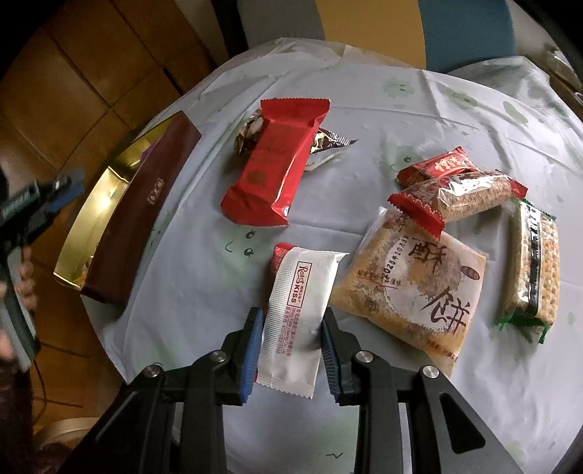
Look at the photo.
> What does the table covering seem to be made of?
It seems to be made of thin fabric or a similar soft sheet material.
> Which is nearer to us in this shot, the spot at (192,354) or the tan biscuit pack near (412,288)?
The tan biscuit pack near (412,288)
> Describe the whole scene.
A black gripper reaches over a table with a wrinkled, pale covering, its jaws on either side of a white packet. Red, tan and other wrapped packets are scattered around, and an open dark box with a shiny gold inside sits on the left. Brown tiles show beyond the table, and part of another gripper is at the left edge.
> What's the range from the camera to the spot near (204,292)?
158 mm
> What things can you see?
I can see several wrapped packets, a box, a light table covering, brown floor tiles, black gripper jaws and part of another gripper at the left edge.
